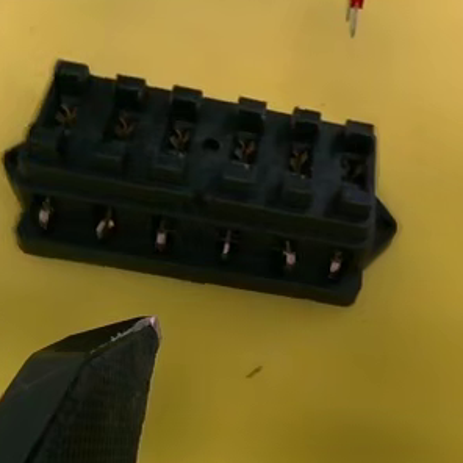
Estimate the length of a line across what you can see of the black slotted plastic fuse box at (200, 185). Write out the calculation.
Actual size ≈ 4.8 cm
Edges: (184, 277), (216, 101)
Size in pixels = √((216 - 184)² + (277 - 101)²) = 179 px
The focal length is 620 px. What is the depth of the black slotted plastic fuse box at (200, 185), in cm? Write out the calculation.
Distance = focal length · actual size / size in pixels = 620 · 4.8 / 179 = 16.6 cm
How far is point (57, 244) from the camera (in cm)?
15.8
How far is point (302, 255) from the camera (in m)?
0.17
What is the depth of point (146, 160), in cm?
15.4
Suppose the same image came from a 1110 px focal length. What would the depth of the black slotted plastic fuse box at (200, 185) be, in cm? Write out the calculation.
Distance = focal length · actual size / size in pixels = 1110 · 4.8 / 179 = 29.8 cm
